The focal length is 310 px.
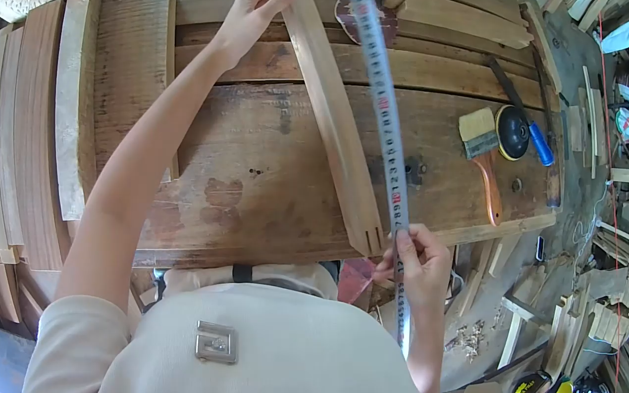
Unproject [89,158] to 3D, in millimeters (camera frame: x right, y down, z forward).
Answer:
(-249, -43, 270)

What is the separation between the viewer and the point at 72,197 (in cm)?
25.2

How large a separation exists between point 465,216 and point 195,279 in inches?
16.03

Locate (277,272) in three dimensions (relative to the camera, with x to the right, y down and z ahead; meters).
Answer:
(-0.045, 0.096, 0.374)

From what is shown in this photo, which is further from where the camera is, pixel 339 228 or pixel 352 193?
pixel 339 228

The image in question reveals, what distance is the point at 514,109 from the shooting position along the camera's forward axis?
0.44 m

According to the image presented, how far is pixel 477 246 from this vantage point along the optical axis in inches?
57.62

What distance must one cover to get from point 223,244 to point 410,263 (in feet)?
0.74

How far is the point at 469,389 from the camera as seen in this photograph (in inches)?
29.89

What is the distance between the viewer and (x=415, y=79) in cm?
40.0

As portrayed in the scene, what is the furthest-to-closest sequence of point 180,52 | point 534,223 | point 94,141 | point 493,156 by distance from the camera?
1. point 534,223
2. point 493,156
3. point 180,52
4. point 94,141

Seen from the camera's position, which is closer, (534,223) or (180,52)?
(180,52)

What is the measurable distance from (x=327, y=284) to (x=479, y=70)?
42.2 centimetres

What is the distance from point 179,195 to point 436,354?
0.37 m

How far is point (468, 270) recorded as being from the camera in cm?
141.4

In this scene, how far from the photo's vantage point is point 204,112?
34.8 cm

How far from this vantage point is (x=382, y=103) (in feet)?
0.97

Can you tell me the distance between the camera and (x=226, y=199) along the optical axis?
0.37m

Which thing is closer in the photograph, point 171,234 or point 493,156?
point 171,234

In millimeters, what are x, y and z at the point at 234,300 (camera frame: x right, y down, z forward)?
(-57, 77, 209)

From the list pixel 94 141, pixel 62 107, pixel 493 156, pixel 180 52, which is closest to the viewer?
pixel 62 107

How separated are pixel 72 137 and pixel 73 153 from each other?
18mm

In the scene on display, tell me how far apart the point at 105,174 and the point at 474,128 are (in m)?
0.48
